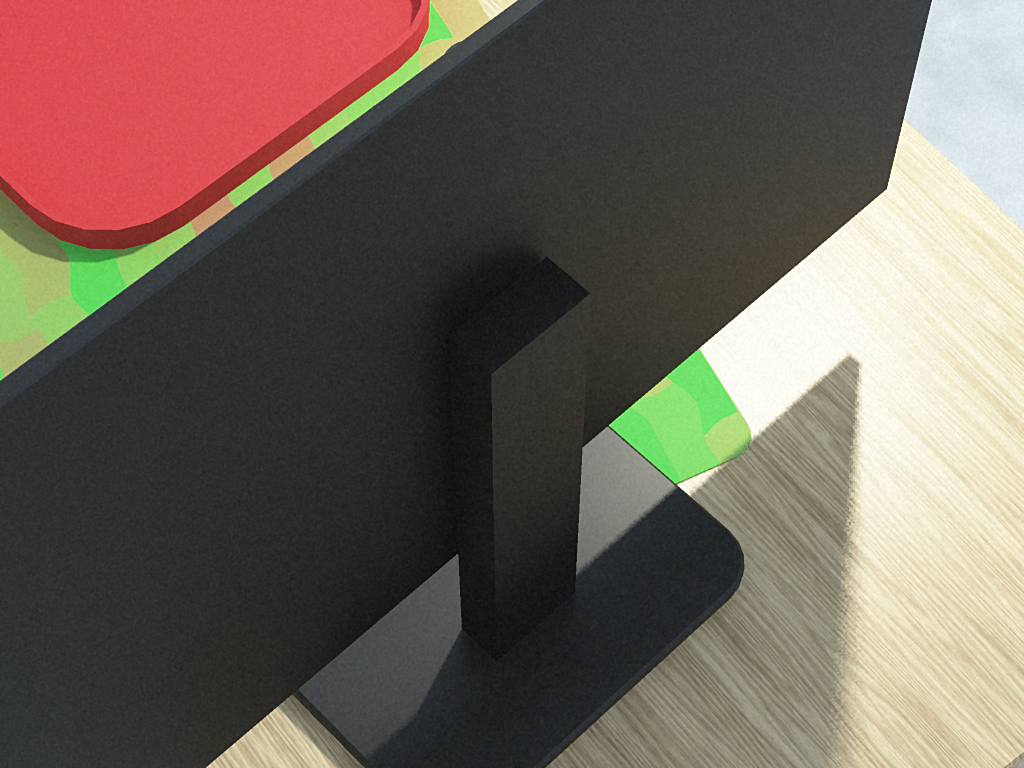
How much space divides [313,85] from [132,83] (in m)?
0.106

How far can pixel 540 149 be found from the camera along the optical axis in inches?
32.96

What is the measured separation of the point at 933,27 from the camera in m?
2.324

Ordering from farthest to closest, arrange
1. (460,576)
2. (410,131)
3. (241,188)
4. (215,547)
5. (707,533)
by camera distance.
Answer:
(241,188)
(707,533)
(460,576)
(215,547)
(410,131)

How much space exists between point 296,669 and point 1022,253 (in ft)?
1.636

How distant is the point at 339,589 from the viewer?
38.12 inches

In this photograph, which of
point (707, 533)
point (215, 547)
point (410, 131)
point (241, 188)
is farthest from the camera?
point (241, 188)

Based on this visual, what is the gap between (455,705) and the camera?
1088mm

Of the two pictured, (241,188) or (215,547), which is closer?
(215,547)

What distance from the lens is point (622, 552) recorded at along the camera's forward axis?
1.132 metres

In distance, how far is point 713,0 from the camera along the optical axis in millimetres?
863

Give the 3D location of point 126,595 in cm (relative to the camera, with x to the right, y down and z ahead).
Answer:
(-14.3, 7.9, 82.5)

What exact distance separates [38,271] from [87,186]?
61mm

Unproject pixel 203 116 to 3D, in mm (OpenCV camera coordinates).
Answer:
(-179, -155, 1288)

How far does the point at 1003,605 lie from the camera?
1.128m

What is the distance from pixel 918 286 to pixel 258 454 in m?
0.519

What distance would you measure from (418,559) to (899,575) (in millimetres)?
272

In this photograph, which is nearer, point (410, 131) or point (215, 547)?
point (410, 131)

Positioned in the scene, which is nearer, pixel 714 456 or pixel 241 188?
pixel 714 456

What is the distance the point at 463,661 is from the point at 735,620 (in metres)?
0.140

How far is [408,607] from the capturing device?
43.92 inches

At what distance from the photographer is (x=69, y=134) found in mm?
1281

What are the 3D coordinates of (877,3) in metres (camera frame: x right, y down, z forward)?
(0.162, -0.169, 0.985)
